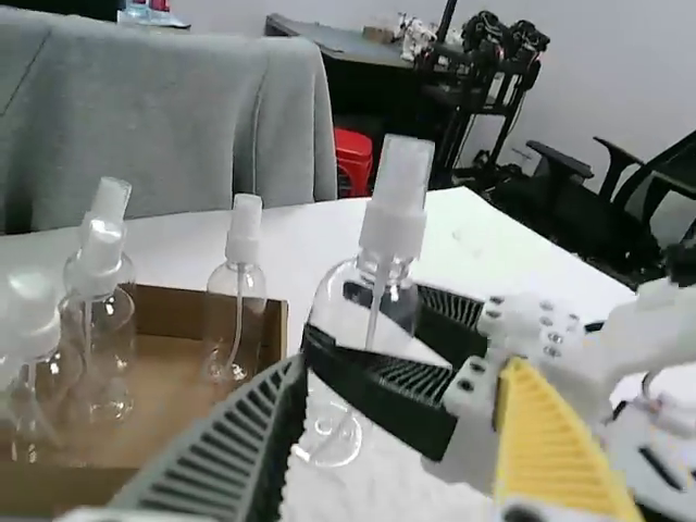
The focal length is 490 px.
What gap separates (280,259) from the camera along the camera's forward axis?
542 mm

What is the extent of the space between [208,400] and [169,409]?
0.03 m

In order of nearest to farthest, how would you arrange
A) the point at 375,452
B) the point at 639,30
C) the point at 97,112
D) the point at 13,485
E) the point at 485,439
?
the point at 485,439, the point at 13,485, the point at 375,452, the point at 97,112, the point at 639,30

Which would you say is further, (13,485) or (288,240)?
(288,240)

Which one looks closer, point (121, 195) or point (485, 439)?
point (485, 439)

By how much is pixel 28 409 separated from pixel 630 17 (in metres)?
2.14

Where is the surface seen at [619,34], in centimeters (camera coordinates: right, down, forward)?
(100.0, -85.2, 181.7)

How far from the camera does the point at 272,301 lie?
39.9cm

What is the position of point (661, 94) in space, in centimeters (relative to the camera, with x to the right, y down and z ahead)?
(110.0, -60.0, 172.7)

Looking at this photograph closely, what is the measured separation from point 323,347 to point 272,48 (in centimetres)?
47.9

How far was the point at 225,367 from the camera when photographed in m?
0.38

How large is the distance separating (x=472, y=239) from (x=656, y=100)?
1.53m

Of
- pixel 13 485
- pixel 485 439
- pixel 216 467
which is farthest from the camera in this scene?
pixel 13 485

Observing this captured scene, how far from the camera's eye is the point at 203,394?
37.4 cm

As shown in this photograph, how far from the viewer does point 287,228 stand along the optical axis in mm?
604

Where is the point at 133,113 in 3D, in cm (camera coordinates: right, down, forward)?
(-20.7, -14.5, 47.4)

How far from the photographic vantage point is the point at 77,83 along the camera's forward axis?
0.43m

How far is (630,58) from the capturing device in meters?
1.80

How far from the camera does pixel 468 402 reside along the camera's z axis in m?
0.15

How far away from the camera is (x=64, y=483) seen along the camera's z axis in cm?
26.9

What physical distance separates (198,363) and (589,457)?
355 millimetres

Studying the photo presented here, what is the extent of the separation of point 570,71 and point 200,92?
191.3 cm

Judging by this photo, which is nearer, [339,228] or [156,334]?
[156,334]
